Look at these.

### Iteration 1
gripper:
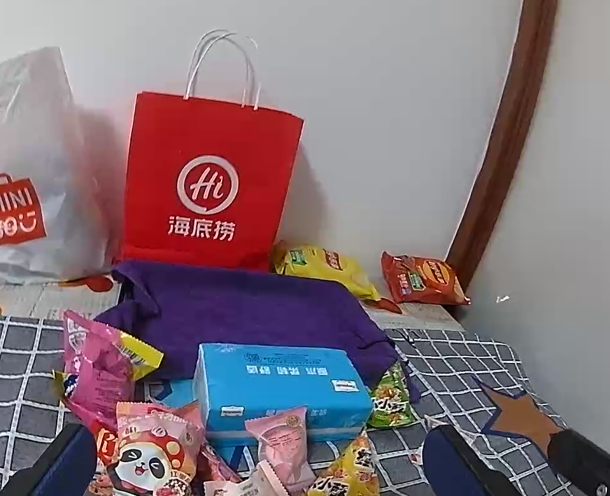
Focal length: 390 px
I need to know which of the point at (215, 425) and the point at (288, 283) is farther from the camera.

point at (288, 283)

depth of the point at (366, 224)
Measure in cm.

77.0

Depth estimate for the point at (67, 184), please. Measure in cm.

42.6


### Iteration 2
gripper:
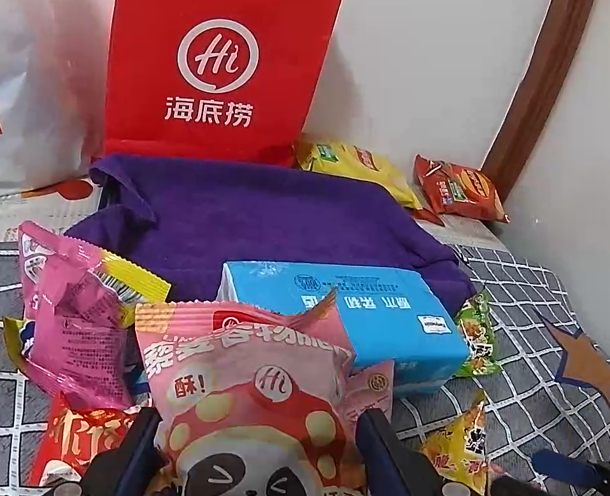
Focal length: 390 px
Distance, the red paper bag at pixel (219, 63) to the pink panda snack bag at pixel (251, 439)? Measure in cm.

39.0


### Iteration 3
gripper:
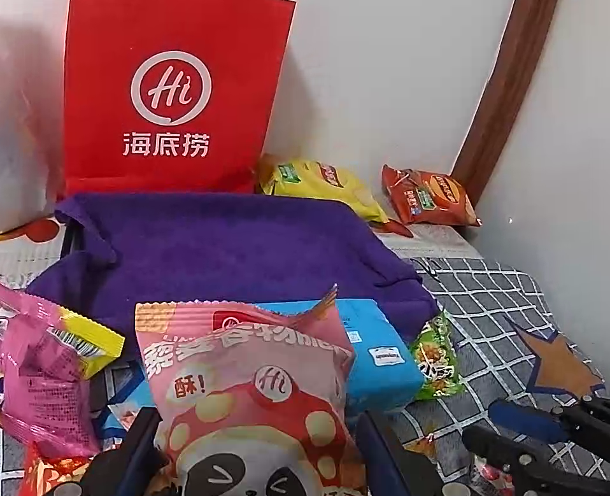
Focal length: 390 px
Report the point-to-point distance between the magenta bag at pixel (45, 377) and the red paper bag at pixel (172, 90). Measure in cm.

31.2

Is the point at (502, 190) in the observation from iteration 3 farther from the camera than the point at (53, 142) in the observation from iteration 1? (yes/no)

Yes


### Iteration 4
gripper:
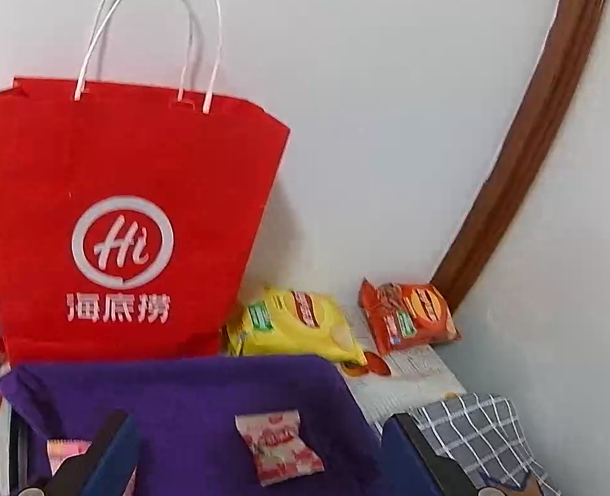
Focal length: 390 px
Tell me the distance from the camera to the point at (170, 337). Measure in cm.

35.4

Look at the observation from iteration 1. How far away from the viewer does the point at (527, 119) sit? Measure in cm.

70.9

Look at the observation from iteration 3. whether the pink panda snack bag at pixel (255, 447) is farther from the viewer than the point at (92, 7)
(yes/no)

No

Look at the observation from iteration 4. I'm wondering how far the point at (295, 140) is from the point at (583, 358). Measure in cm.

53.5

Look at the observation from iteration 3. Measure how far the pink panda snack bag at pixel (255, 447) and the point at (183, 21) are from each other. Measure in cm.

39.0

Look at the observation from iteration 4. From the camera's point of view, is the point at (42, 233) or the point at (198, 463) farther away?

point at (198, 463)

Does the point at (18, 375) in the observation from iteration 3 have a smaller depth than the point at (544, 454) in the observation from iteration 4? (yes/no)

Yes

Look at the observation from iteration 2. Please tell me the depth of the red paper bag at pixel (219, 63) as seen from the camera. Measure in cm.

37.9

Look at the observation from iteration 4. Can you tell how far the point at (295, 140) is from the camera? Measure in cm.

43.6

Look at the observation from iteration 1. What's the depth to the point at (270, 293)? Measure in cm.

58.3

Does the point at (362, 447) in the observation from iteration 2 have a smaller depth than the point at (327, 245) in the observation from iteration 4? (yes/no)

Yes

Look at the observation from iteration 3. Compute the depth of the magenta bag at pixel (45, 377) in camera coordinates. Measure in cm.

17.3

